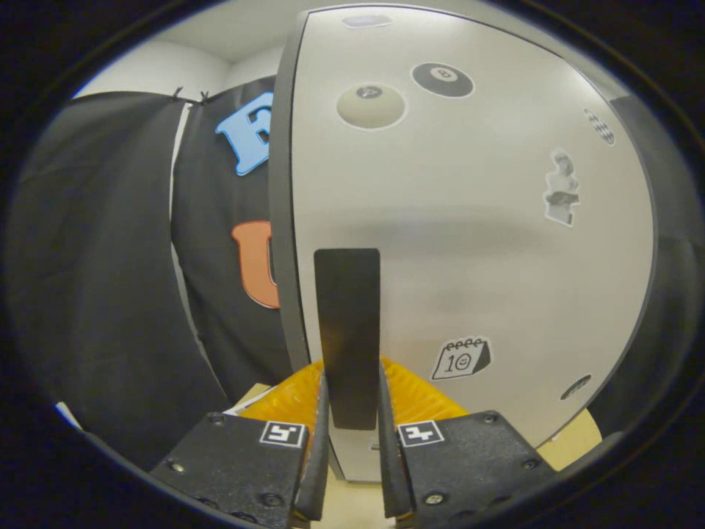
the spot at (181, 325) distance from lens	0.799 m
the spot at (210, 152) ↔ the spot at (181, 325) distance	0.833 m
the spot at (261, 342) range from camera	0.859 m
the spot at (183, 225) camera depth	0.824 m
